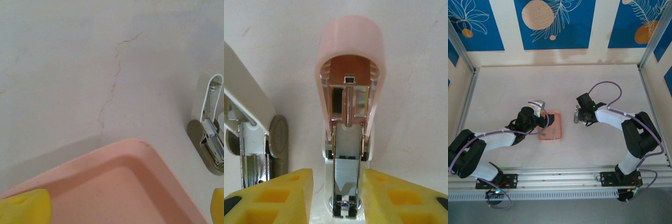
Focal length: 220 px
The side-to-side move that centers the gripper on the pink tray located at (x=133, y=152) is 0.003 m to the right.
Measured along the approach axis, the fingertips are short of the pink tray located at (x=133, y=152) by 0.101 m.
